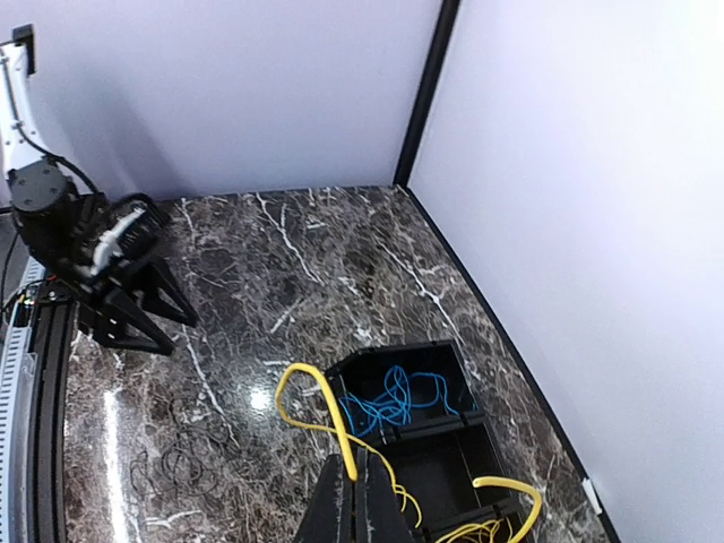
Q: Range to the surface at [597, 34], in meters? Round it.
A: About 0.40 m.
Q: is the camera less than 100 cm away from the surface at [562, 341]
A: Yep.
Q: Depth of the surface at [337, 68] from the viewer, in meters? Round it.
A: About 0.72 m.
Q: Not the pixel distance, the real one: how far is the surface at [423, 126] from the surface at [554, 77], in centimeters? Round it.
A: About 40 cm.
